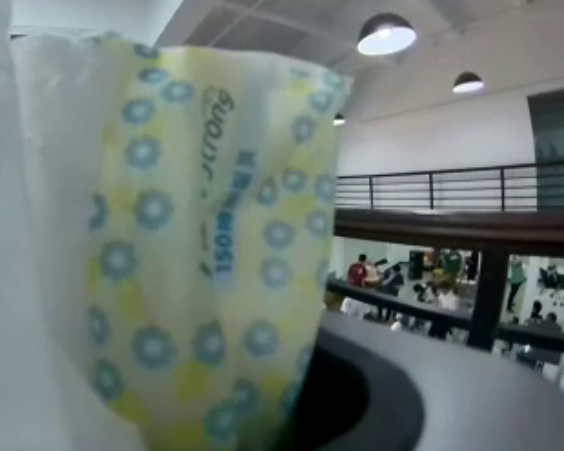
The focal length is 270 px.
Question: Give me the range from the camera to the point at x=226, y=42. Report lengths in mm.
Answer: About 3725 millimetres.

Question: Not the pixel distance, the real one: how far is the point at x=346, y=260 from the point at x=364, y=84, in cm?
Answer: Approximately 429 centimetres.

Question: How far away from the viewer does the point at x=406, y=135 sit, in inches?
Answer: Its depth is about 217 inches.

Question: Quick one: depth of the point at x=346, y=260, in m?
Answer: Close to 7.64 metres.

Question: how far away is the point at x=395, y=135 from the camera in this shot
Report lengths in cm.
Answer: Somewhere near 566 centimetres.

